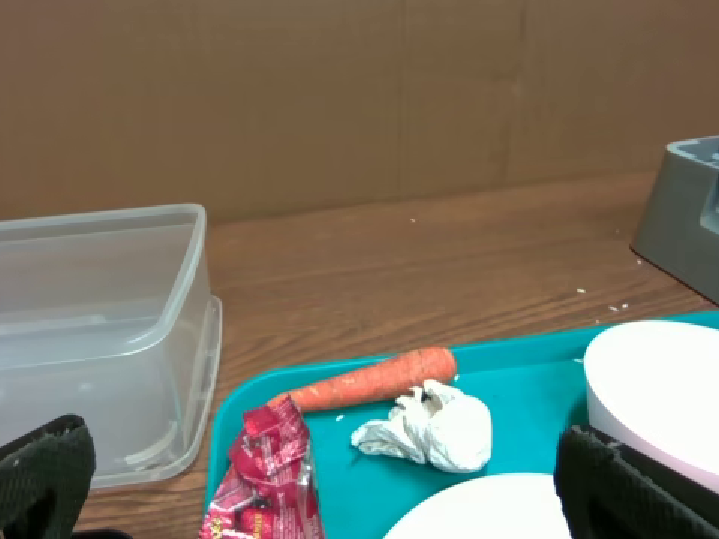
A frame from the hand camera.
In this image, the depth of the spot at pixel (x=550, y=478) is roughly 25.1 centimeters.
The spot at pixel (x=514, y=384) lies at roughly 34.4 centimeters from the camera.
The spot at pixel (x=689, y=361) lies at roughly 30.1 centimeters from the camera.
From where the picture was taken, the spot at pixel (x=192, y=74) is about 52.1 centimeters away.
In this image, the depth of the spot at pixel (x=78, y=216) is roughly 36.9 centimeters.
The range from the camera to the spot at pixel (x=289, y=382) is 33.3 centimeters.
